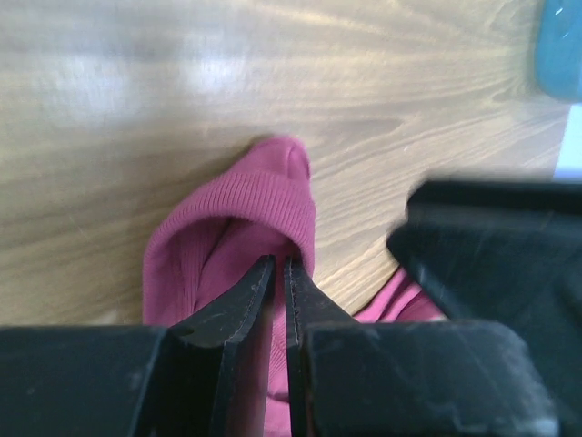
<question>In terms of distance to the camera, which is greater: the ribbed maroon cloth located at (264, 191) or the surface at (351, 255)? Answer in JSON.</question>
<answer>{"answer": "surface at (351, 255)"}</answer>
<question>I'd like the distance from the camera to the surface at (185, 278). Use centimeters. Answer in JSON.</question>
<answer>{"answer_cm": 14.8}</answer>
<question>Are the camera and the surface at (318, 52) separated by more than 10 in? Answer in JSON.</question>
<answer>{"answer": false}</answer>
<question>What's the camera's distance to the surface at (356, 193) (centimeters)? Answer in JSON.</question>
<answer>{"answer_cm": 22.4}</answer>
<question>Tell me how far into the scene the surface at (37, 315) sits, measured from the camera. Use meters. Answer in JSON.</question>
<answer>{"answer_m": 0.123}</answer>
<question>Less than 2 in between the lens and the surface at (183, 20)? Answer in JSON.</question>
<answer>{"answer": false}</answer>
